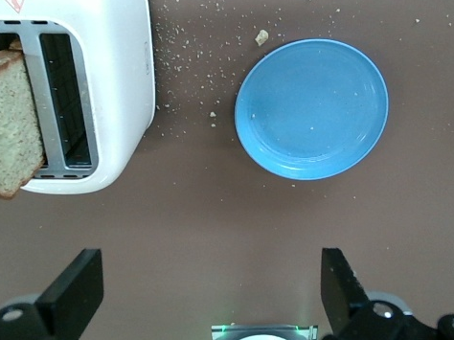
### Sideways move to line up with the blue plate at pixel (313, 102), please. Use a full sentence.
To be in line with the blue plate at pixel (313, 102), the fingertips should slide 111 millimeters right.

### Quick check: fingertips to the blue plate at pixel (313, 102), along the approach axis, how far? Use a full sentence.
Along where the gripper points, the separation between its tips and the blue plate at pixel (313, 102) is 334 millimeters.

### The blue plate at pixel (313, 102): does the gripper go up or down in its camera picture to point straight at it? Use a full sentence.
For pointing at the blue plate at pixel (313, 102), the required shift in the wrist image is up.

